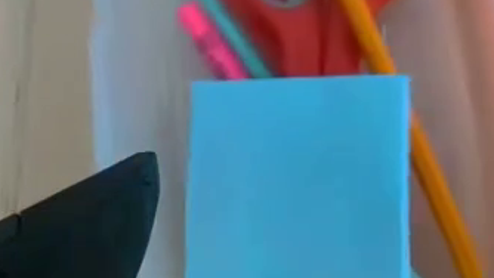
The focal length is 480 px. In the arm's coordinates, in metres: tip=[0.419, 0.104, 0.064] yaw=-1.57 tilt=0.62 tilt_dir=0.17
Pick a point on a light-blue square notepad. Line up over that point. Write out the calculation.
Light-blue square notepad: pixel (298, 161)
Spot straight below the gripper: (345, 179)
Error right in the image ≈ -0.014 m
Error up in the image ≈ 0.006 m
Image right, in the arm's axes = (cos(yaw), sin(yaw)) = (cos(-1.57), sin(-1.57)) = (0.001, -1.000)
Image up, in the arm's axes = (-sin(yaw), cos(yaw)) = (1.000, 0.001)
Move = error right · image right + error up · image up = -0.014 · (0.001, -1.000) + 0.006 · (1.000, 0.001) = (0.006, 0.014) m
Target = tip + move = (0.419, 0.104) + (0.006, 0.014) = (0.425, 0.118) m
Length of the move = √(0.006² + 0.014²) = 0.015 m
Already lined up (within 0.02 m)? 0.015 < 0.02, so yes
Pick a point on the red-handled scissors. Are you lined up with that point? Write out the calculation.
Red-handled scissors: pixel (295, 25)
Spot straight below the gripper: (345, 179)
Error right in the image ≈ -0.017 m
Error up in the image ≈ 0.056 m
Image right, in the arm's axes = (cos(yaw), sin(yaw)) = (cos(-1.57), sin(-1.57)) = (0.001, -1.000)
Image up, in the arm's axes = (-sin(yaw), cos(yaw)) = (1.000, 0.001)
Move = error right · image right + error up · image up = -0.017 · (0.001, -1.000) + 0.056 · (1.000, 0.001) = (0.056, 0.017) m
Target = tip + move = (0.419, 0.104) + (0.056, 0.017) = (0.475, 0.121) m
Length of the move = √(0.056² + 0.017²) = 0.059 m
Lined up (within 0.02 m)? 0.059 ≥ 0.02, so no
